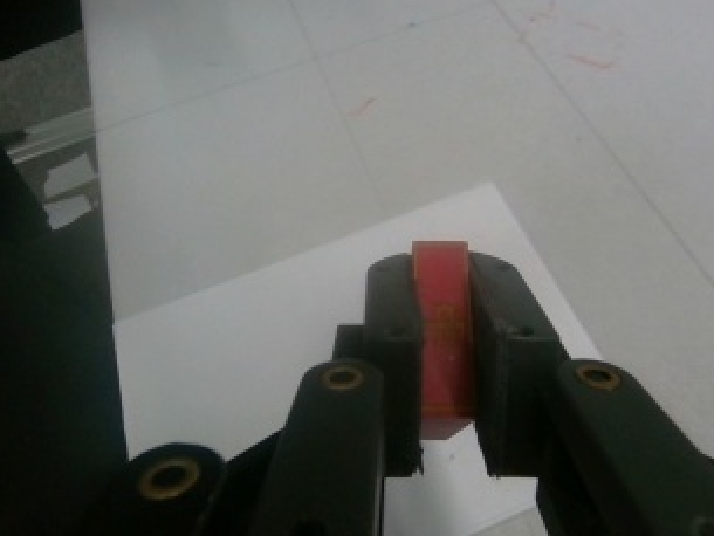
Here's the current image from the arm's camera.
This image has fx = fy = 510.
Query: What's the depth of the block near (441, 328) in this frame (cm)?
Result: Somewhere near 9.3 centimetres.
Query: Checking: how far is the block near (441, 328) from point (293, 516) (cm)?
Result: Somewhere around 5.1 centimetres.
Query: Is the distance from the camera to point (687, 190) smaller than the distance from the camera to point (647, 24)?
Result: yes
